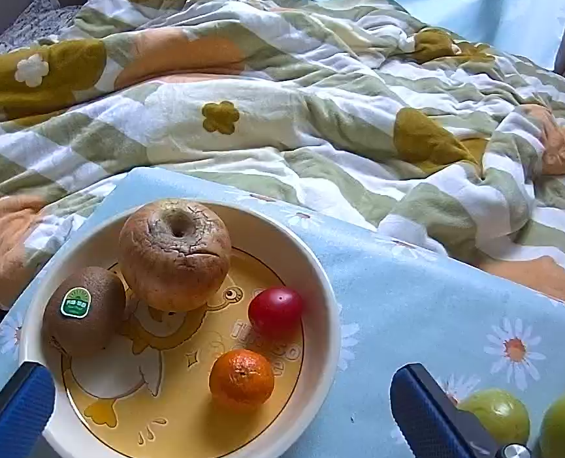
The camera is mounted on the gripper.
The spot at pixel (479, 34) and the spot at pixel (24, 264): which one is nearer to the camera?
The spot at pixel (24, 264).
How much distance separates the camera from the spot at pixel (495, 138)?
Approximately 24.6 inches.
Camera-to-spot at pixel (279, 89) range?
Approximately 26.7 inches.
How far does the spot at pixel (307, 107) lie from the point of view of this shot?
Approximately 26.4 inches.
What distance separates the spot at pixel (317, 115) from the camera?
Approximately 26.3 inches.
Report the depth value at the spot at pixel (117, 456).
Approximately 7.4 inches.
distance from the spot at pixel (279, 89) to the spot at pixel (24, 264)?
Approximately 20.2 inches.
